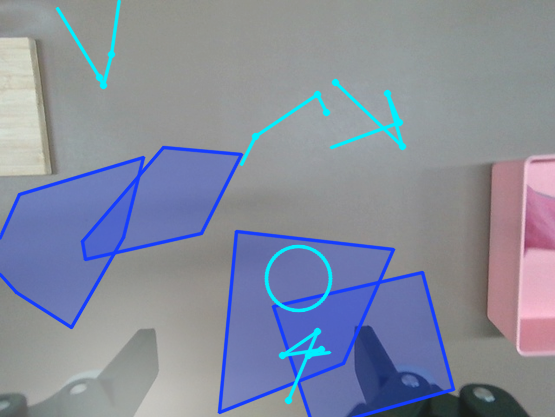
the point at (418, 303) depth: 64 centimeters
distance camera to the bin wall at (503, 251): 57 centimeters
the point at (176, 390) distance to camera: 69 centimeters
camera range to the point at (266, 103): 59 centimeters
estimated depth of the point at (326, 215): 62 centimeters
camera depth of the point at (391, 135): 59 centimeters
